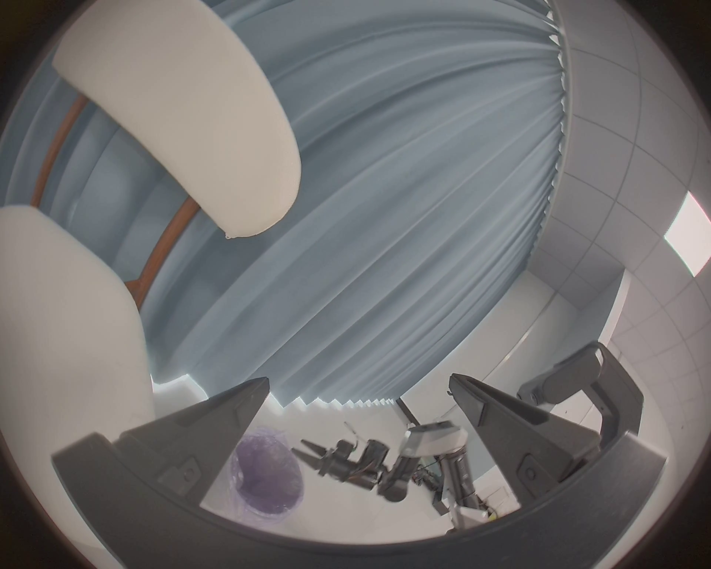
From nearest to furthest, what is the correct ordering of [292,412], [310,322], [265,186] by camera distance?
[265,186], [310,322], [292,412]

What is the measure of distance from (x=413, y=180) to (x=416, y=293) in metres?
0.455

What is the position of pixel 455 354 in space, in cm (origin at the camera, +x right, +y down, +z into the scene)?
(131.0, 90.0, 225.6)

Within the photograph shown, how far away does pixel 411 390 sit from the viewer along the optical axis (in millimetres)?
2326

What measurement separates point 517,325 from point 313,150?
2.860m

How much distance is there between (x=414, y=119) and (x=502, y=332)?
265.0cm

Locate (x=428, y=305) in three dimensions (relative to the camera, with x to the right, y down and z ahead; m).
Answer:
(0.375, 0.103, 0.949)

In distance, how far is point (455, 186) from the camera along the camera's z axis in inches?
19.88

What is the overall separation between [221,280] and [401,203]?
0.481m

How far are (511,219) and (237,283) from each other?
1.335m

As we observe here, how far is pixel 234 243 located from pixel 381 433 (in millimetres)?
1816

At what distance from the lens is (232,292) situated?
0.366 metres

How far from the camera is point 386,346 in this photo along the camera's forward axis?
98.4 cm

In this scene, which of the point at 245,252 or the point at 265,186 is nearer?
the point at 265,186

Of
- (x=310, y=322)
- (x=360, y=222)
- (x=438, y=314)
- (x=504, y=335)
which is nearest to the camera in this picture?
(x=360, y=222)

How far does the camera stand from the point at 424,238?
0.632 m

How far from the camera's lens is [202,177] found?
0.159 metres

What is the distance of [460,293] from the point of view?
3.653 ft

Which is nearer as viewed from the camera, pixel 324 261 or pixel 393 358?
pixel 324 261

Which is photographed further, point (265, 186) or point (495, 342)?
point (495, 342)

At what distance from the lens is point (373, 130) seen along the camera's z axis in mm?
361

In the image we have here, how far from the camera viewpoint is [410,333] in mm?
1061

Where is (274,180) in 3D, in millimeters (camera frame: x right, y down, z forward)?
(-96, -124, 200)
